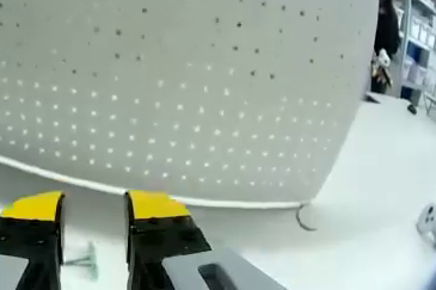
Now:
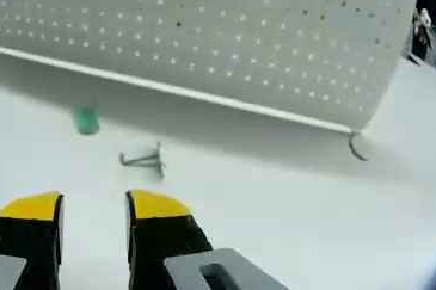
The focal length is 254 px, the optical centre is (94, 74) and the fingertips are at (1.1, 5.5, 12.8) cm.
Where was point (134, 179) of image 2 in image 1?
[72, 277]
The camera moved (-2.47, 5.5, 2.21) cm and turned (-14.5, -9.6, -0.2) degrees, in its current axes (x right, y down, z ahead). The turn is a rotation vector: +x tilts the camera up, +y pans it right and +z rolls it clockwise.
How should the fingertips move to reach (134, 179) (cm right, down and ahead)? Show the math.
In image 1: (72, 277)
Lens distortion: too large to triangulate
Depth ≈ 23.0 cm
Right of the camera ≈ 3.9 cm
Down from the camera ≈ 10.2 cm
Offset = (right, down, depth) - fingertips = (3.9, 10.2, 23.0) - (1.1, 5.5, 12.8) = (2.8, 4.7, 10.2) cm
If I closed now, would that point be between the fingertips? no
